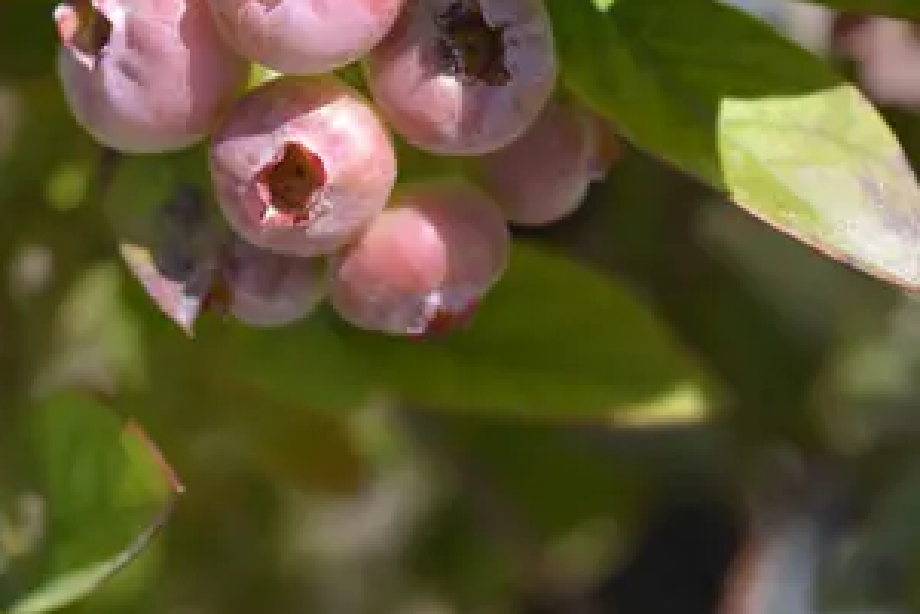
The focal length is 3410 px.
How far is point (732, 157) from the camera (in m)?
0.204
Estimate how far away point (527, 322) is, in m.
0.238
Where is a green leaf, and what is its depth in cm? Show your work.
Position in the image: (487, 358)
Opposite edges: (194, 346), (683, 352)
Span in pixels = sqrt((683 - 194)^2 + (352 - 346)^2) = 489 px
Physical span ≈ 3.4 cm
Distance from the camera = focal length * physical span / span in pixels = 3410 * 3.4 / 489 = 23.7 cm
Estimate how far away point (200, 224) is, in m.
0.209
